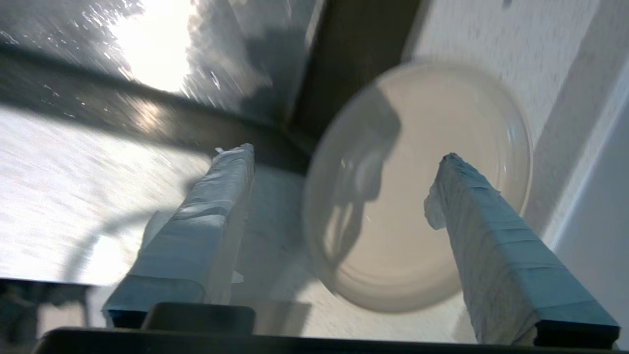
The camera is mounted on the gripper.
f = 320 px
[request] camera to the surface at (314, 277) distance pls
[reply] It's roughly 25.8 cm from the lens.
